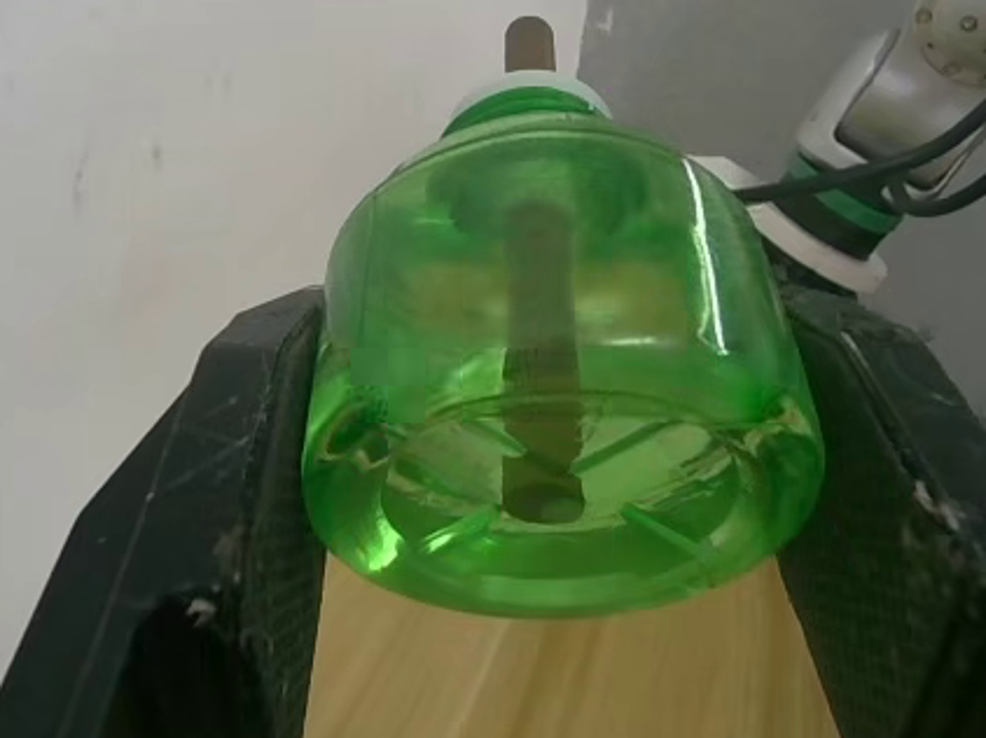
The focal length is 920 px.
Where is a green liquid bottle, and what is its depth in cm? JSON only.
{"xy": [564, 423], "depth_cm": 7.2}
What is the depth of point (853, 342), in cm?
7.5
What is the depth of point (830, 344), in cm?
7.5
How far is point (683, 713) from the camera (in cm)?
31.2
